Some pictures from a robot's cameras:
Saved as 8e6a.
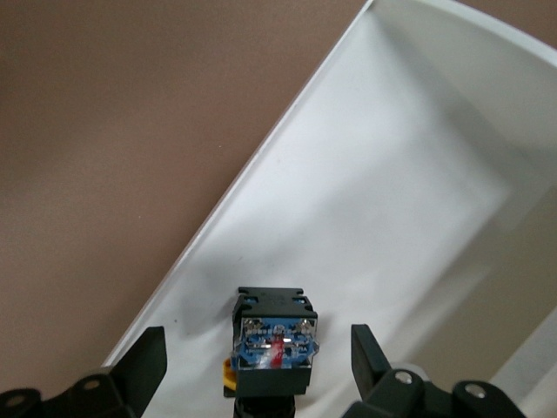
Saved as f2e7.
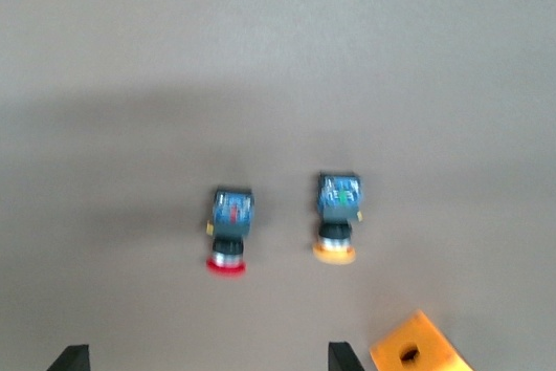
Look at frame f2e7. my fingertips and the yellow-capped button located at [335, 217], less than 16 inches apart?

yes

